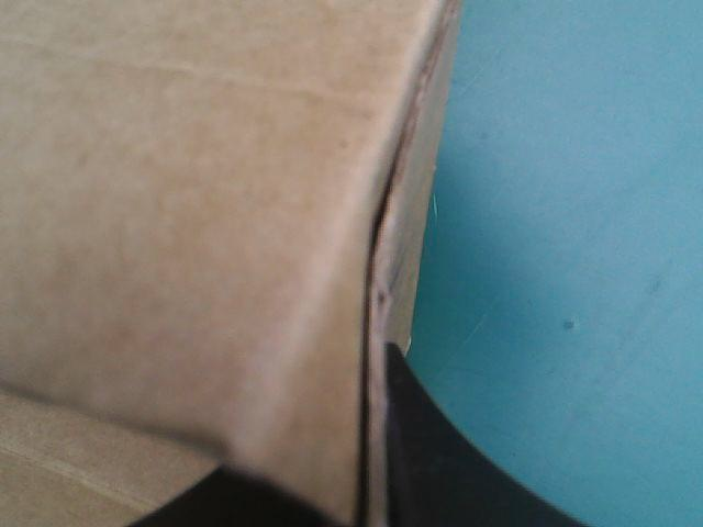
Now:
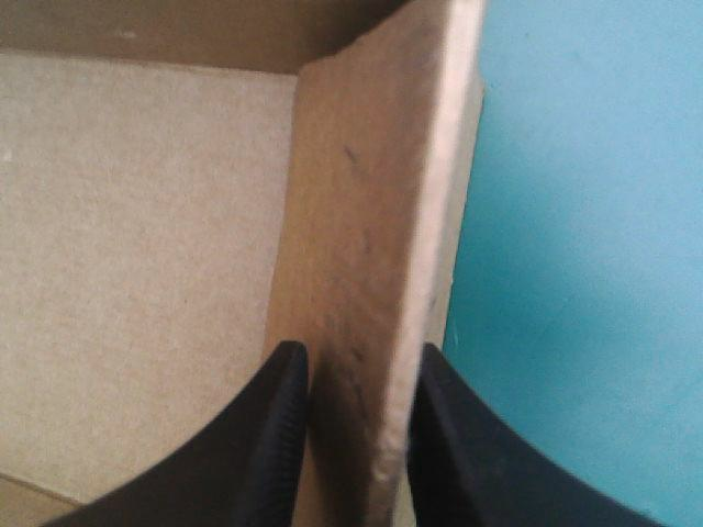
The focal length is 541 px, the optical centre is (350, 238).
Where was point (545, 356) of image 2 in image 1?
[506, 219]
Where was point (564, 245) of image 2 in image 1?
[519, 136]
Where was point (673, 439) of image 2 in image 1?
[598, 273]
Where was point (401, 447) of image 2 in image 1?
moved
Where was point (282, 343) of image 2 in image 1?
on the gripper
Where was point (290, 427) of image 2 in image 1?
on the gripper
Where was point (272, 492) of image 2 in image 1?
on the gripper
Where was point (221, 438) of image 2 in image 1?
on the gripper
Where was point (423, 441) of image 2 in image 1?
on the gripper
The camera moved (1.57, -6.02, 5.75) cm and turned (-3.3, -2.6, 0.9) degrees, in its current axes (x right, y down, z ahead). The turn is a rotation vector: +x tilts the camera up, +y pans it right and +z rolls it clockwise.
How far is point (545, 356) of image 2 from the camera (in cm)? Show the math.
In image 1: (506, 219)
Lens distortion: small
Corrected for the turn = (506, 219) rotated by (3.3, 2.6, -0.9) degrees = (533, 185)
Parallax in y = 185 - 356 = -171 px
Pixels from centre = 185 - 238 = -53 px
Depth = (focal length × move down - pixels from centre × move ahead) / parallax = (541 × (-6.02) - (-53) × 5.75) / (-171) = (-3256.82 - (-304.75)) / (-171) = -2952.07 / (-171) = 17.3 cm
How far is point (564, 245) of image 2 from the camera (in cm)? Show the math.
In image 1: (519, 136)
Lens distortion: small
Corrected for the turn = (519, 136) rotated by (3.3, 2.6, -0.9) degrees = (547, 99)
Parallax in y = 99 - 245 = -146 px
Pixels from centre = 99 - 238 = -139 px
Depth = (focal length × move down - pixels from centre × move ahead) / parallax = (541 × (-6.02) - (-139) × 5.75) / (-146) = (-3256.82 - (-799.25)) / (-146) = -2457.57 / (-146) = 16.8 cm
